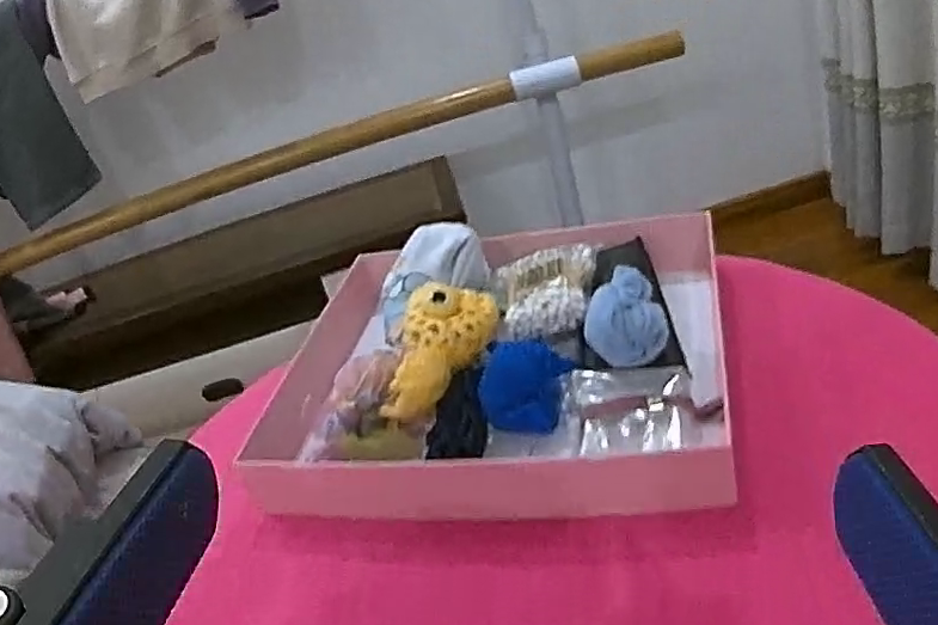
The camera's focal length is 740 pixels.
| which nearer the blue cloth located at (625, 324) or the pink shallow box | The pink shallow box. |
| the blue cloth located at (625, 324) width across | 5.4 cm. |
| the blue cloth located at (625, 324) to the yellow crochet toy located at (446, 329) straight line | 11.2 cm. |
